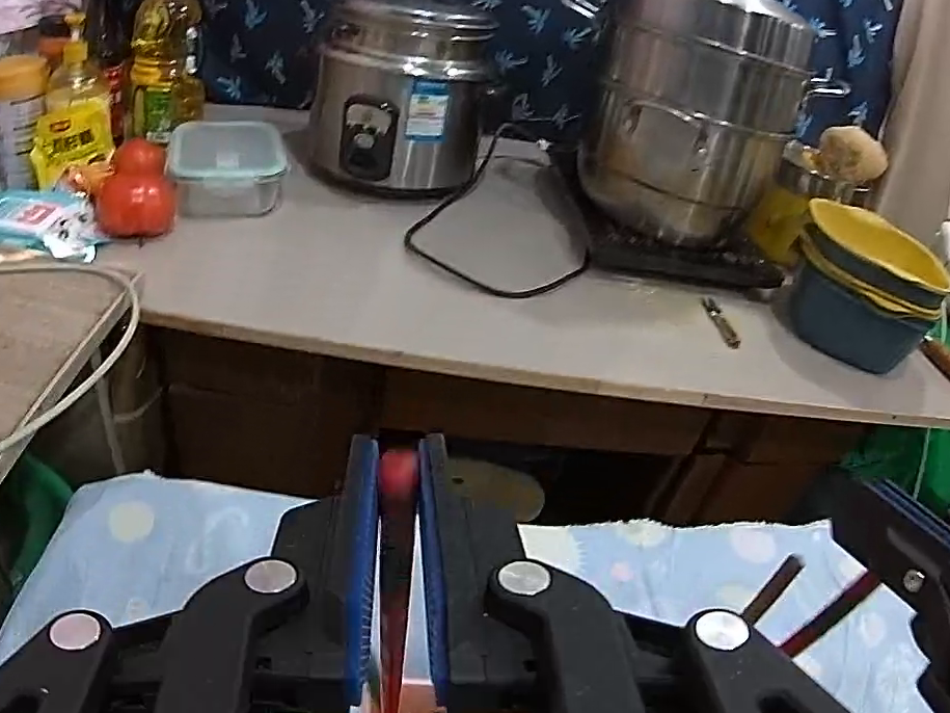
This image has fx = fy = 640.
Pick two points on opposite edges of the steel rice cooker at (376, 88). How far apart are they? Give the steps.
Real size: about 22.5 cm
Edge pixels: (316, 83), (487, 98)
Size in pixels = sqrt((487 - 316)^2 + (98 - 83)^2) = 172 px
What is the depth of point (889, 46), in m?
0.810
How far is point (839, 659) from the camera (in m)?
0.322
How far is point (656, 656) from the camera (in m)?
0.065
